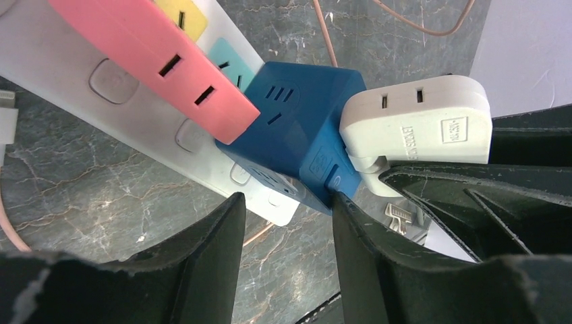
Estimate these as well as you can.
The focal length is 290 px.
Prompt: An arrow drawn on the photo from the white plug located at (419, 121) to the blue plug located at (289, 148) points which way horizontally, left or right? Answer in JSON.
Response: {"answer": "left"}

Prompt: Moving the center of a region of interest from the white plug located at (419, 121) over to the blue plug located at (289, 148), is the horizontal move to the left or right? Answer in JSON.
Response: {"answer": "left"}

